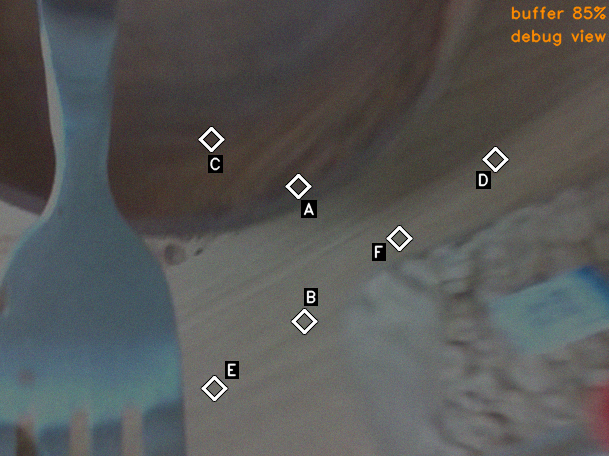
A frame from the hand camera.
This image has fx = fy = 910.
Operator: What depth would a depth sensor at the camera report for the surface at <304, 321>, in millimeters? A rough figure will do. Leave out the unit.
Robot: 344
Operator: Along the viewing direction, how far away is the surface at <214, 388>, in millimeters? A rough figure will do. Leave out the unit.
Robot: 348
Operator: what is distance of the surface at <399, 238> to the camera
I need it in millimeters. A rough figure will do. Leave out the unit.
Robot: 338
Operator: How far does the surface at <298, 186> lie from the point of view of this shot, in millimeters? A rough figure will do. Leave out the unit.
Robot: 272
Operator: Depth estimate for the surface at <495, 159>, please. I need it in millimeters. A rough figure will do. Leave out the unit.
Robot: 333
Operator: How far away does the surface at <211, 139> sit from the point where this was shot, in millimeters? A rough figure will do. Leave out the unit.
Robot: 290
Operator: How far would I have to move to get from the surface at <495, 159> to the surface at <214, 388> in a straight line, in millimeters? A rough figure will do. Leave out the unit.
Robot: 135
